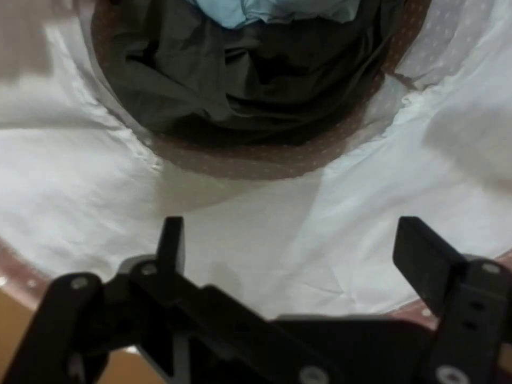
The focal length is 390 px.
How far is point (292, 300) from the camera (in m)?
0.309
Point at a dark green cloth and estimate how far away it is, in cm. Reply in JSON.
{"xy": [257, 83], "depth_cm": 38.9}
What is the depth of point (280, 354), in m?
0.073
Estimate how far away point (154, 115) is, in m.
0.403
